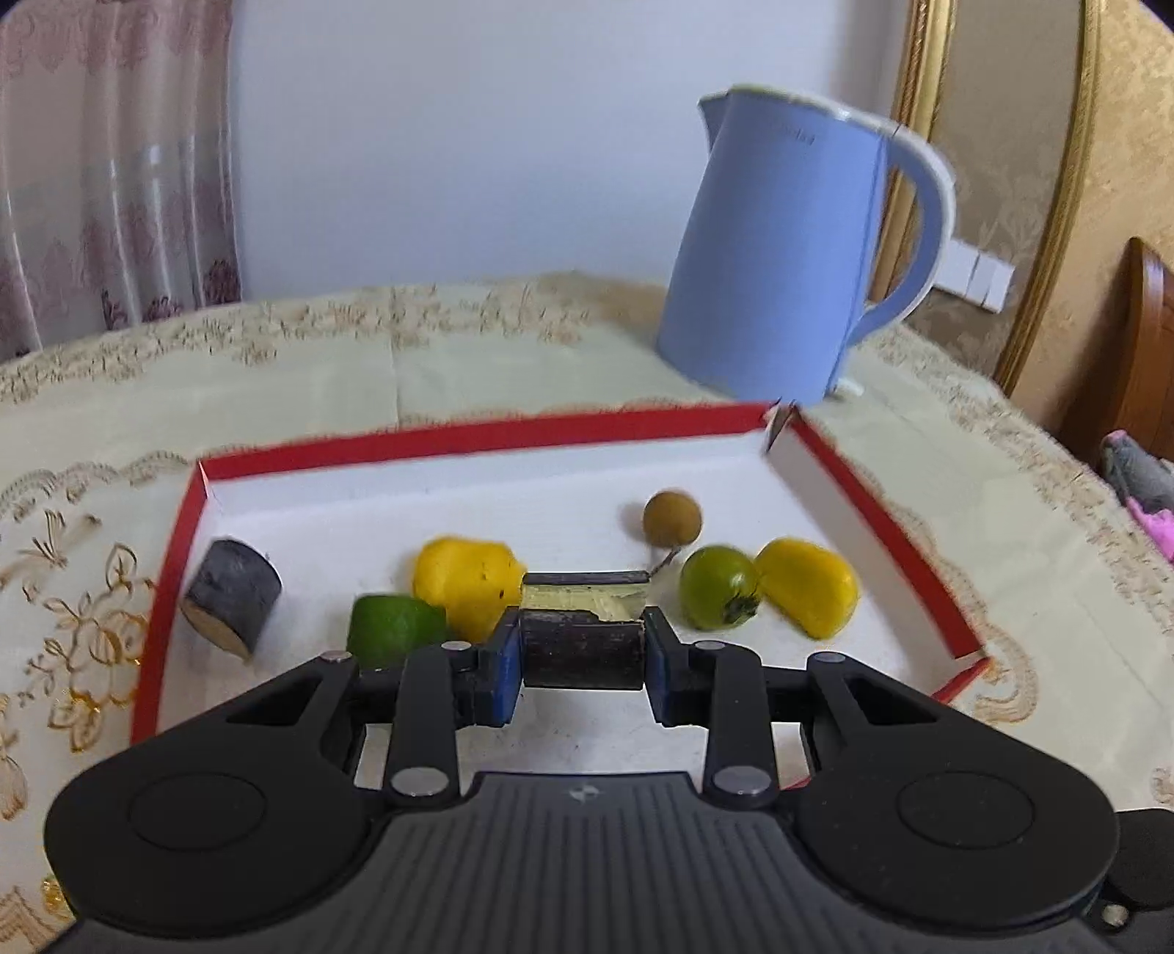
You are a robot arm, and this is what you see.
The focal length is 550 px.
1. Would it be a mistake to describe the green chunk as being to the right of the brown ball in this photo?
yes
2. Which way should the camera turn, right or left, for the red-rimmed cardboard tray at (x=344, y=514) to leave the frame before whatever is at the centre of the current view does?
right
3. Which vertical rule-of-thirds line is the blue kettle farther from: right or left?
left
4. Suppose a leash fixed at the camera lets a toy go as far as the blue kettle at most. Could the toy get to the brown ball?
yes
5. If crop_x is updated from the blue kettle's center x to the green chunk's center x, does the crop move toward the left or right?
left
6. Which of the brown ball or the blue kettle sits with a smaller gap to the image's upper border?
the blue kettle
